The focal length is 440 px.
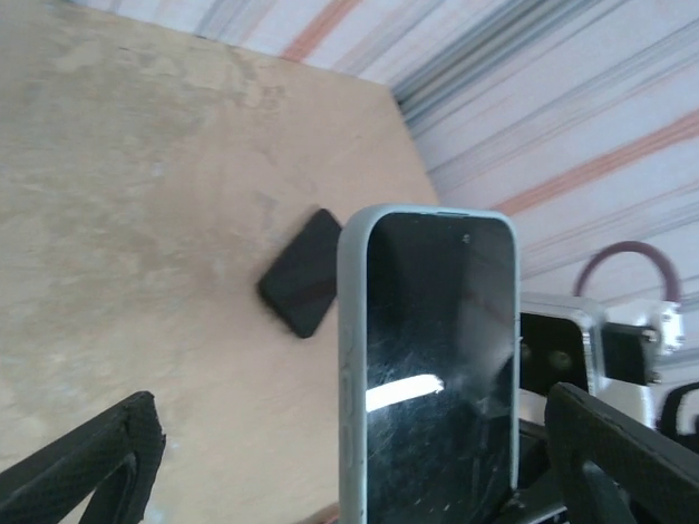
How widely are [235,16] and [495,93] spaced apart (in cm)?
44.4

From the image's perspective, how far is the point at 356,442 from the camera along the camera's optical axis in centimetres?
11.1

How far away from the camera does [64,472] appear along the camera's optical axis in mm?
65

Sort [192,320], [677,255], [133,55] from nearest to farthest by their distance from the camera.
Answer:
[192,320] → [133,55] → [677,255]

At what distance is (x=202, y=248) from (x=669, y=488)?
352 millimetres

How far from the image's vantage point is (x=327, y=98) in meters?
0.59

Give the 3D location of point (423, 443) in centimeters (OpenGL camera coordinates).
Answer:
(2.1, -5.2, -12.5)

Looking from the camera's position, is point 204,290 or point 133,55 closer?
point 204,290

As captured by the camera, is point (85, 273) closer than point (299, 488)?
Yes

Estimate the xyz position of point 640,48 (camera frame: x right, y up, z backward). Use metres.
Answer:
(0.398, 0.292, -0.589)

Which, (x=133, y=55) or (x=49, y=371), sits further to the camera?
(x=133, y=55)

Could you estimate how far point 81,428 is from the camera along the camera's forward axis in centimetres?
7.4

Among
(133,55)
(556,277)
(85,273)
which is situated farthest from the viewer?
(556,277)

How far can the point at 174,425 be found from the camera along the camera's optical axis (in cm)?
30.1

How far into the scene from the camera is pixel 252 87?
0.49m

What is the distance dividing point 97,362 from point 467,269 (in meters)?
0.26

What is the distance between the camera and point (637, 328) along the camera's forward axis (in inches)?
6.91

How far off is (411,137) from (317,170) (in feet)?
1.14

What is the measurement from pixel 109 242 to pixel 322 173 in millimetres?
274

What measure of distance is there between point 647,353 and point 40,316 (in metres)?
0.32

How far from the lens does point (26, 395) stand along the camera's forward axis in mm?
247

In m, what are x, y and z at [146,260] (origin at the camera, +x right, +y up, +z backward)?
(-0.155, 0.001, -0.328)

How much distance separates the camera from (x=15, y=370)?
24.7 cm
